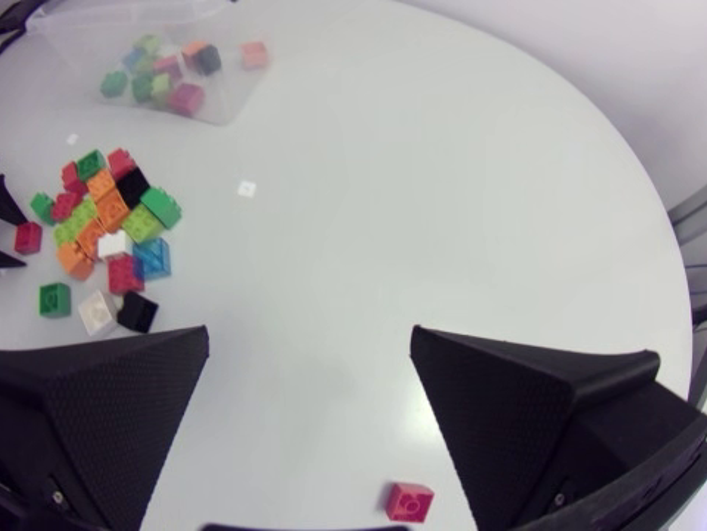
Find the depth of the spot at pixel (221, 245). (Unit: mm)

295 mm.

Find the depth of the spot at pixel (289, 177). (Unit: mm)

324 mm.

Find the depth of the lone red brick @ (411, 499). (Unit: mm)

233 mm.

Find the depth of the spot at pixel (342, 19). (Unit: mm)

420 mm.

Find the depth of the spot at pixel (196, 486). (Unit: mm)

227 mm.

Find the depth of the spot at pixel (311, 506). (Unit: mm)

237 mm.

